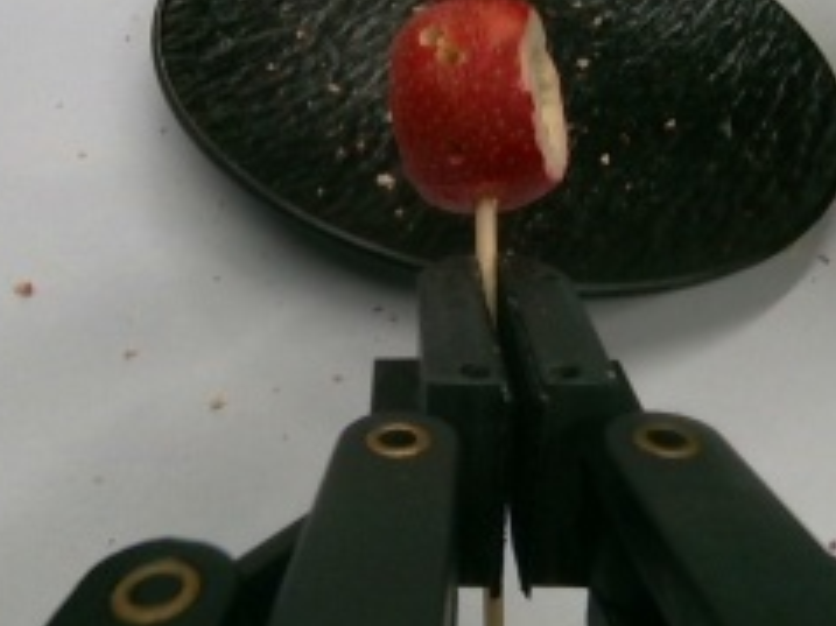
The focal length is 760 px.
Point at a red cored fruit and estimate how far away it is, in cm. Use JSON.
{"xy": [473, 75], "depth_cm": 8.5}
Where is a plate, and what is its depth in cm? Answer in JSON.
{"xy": [704, 110], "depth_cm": 23.5}
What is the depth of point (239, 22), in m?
0.230
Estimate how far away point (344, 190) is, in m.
0.187
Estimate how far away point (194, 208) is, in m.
0.201
